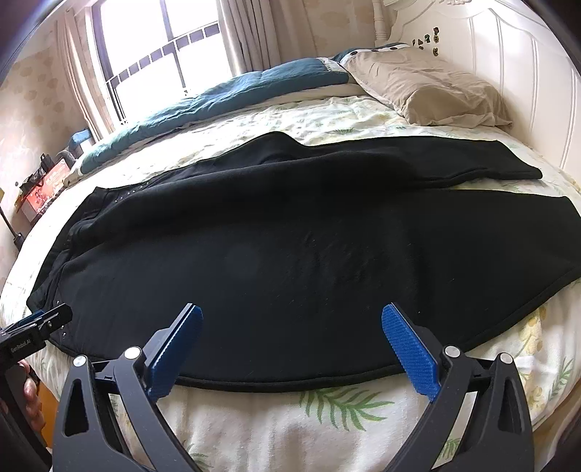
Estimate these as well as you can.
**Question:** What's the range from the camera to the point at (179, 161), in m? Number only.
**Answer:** 0.405

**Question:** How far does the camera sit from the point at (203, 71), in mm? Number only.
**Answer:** 1201

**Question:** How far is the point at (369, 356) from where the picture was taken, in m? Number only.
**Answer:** 0.109

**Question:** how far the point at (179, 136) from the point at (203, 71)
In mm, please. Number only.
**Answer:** 1162

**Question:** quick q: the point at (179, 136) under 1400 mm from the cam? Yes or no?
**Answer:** yes

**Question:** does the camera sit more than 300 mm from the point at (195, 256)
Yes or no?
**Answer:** no

